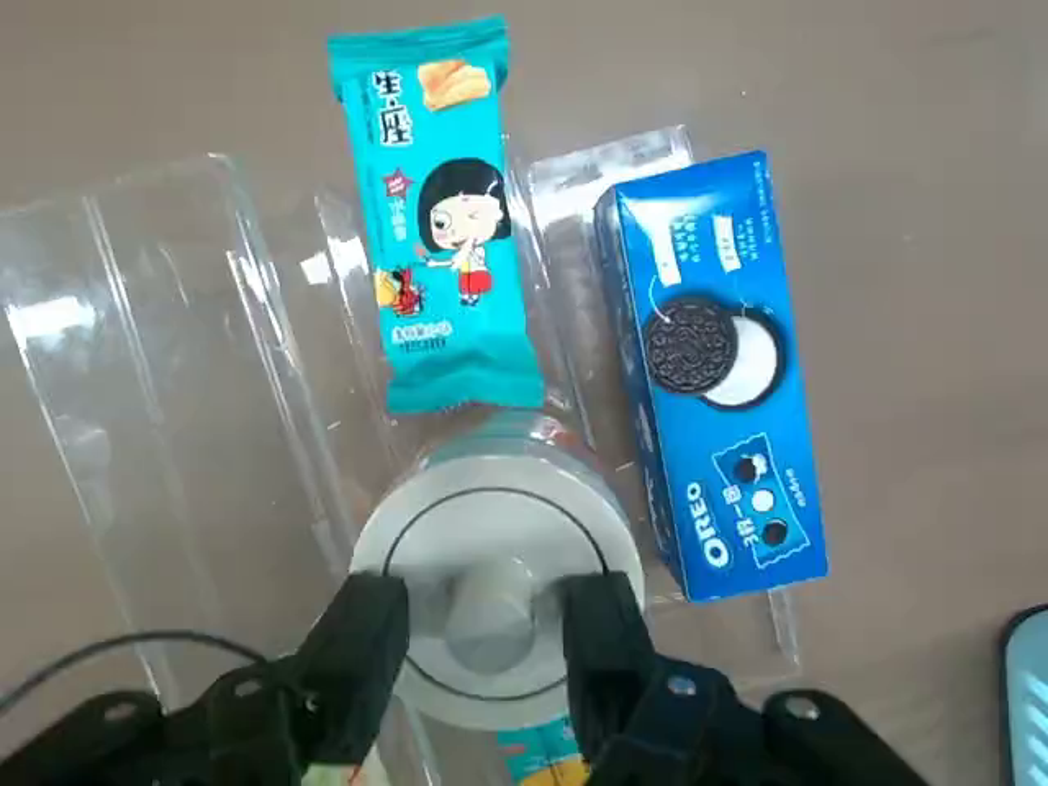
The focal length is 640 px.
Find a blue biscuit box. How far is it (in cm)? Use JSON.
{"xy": [690, 249], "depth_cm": 24.2}
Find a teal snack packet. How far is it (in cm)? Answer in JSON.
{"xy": [416, 90], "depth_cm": 19.4}
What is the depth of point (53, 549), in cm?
33.6
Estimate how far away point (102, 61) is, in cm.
29.9
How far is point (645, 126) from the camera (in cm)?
31.4
